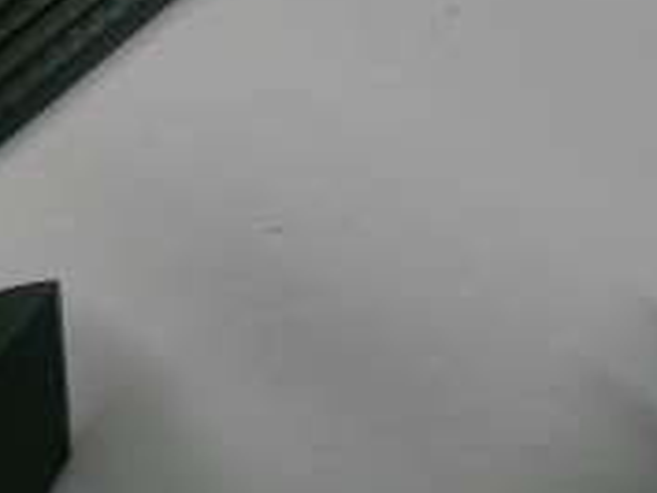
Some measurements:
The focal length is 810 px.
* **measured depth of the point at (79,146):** 4.9in.
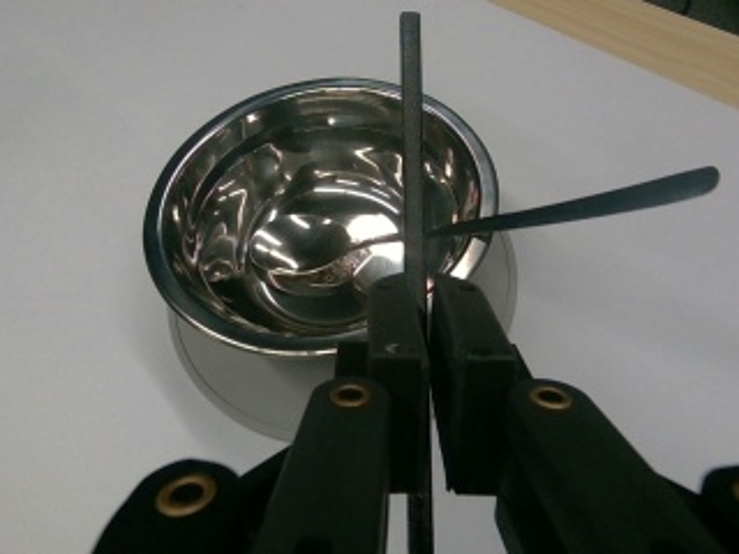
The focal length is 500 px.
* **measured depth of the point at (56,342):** 9.0in.
